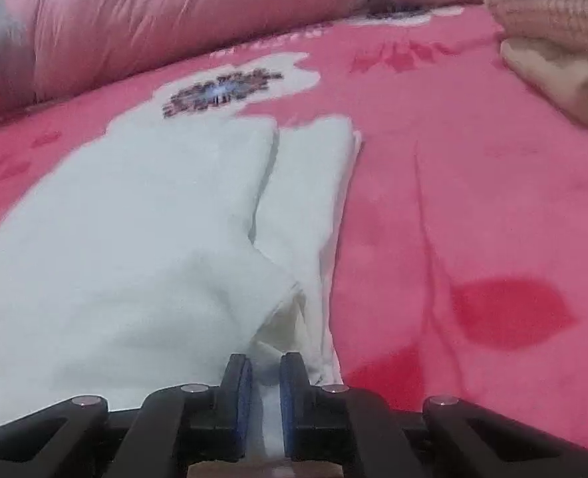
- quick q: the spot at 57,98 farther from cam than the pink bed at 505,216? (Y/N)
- Y
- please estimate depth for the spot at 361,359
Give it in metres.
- 0.166 meters
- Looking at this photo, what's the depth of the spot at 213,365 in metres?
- 0.146 meters
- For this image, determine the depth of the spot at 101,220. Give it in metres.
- 0.235 meters
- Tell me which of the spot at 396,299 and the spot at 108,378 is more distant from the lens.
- the spot at 396,299
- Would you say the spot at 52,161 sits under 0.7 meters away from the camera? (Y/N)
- Y
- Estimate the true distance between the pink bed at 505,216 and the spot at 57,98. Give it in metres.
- 0.730 meters
